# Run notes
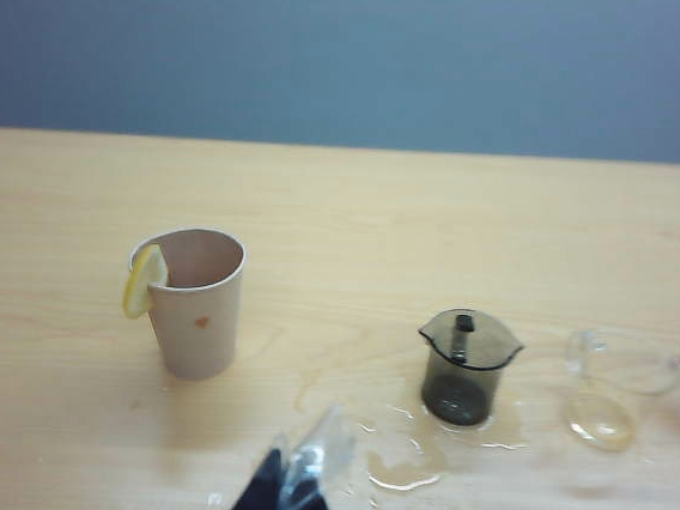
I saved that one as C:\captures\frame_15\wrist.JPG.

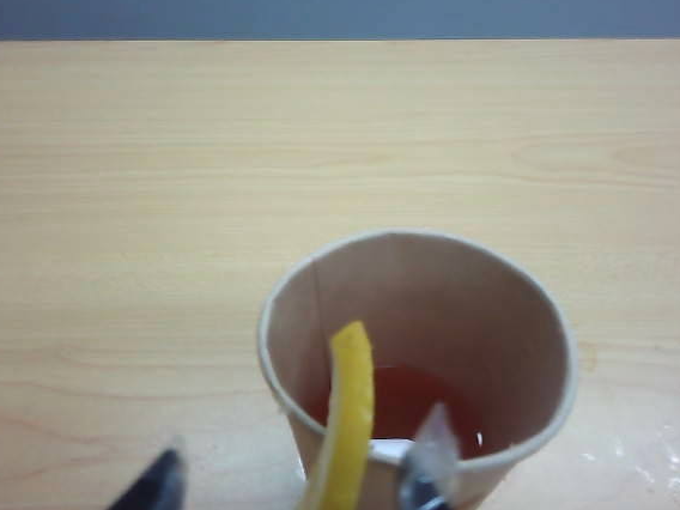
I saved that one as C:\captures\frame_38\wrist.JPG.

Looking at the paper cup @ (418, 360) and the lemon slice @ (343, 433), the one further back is the paper cup.
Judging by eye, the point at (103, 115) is 39 cm from the camera.
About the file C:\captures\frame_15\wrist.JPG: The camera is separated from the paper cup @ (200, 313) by 36 cm.
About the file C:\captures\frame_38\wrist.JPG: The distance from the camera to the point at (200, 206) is 31 cm.
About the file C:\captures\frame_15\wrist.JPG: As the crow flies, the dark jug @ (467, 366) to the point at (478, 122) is 48 cm.
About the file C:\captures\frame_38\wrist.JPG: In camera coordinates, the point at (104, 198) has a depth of 32 cm.
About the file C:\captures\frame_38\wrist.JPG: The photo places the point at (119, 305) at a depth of 26 cm.
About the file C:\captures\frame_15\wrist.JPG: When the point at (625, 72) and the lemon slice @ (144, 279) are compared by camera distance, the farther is the point at (625, 72).
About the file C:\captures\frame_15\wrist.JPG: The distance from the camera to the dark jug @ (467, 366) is 35 cm.
